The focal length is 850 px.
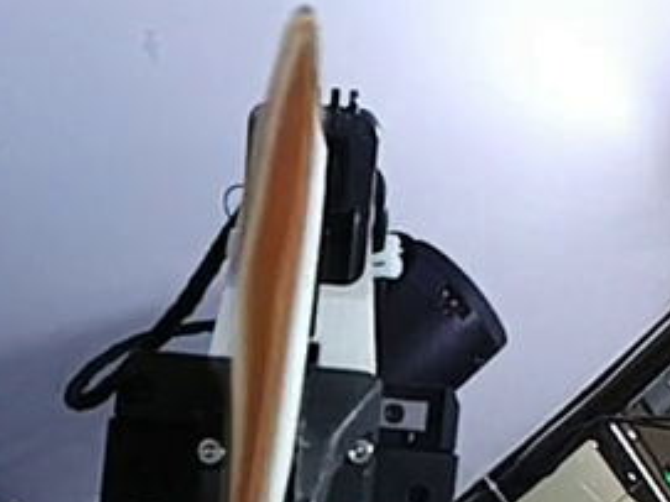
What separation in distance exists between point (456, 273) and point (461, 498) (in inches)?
20.38

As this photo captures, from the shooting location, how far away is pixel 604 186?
0.77 metres

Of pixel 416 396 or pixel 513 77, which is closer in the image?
pixel 416 396

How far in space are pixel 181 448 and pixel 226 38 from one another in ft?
1.76

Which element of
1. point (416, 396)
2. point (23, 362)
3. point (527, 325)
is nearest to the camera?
point (416, 396)

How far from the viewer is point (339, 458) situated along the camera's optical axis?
0.20 meters

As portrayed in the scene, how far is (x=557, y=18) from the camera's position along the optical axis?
74.4 cm

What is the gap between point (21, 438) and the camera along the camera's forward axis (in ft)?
2.39

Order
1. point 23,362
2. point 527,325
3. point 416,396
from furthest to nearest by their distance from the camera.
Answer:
point 527,325, point 23,362, point 416,396

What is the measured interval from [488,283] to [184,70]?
0.33 m

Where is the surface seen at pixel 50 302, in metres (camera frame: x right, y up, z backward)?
(-0.250, -0.044, -0.718)

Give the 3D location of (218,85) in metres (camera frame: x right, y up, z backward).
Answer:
(-0.097, 0.142, -0.715)

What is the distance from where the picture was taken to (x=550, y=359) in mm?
779

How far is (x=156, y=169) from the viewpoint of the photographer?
2.354 ft

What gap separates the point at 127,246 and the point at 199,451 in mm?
518

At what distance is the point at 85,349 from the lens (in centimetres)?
72.7

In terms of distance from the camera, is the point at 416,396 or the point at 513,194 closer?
the point at 416,396

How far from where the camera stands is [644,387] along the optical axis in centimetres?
77.8

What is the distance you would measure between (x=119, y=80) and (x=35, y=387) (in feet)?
0.94

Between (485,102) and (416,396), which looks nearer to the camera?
(416,396)

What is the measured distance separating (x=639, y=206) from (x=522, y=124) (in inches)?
5.45

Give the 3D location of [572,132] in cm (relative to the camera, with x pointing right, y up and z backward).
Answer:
(21.8, 11.0, -75.7)

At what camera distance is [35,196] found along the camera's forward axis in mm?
707
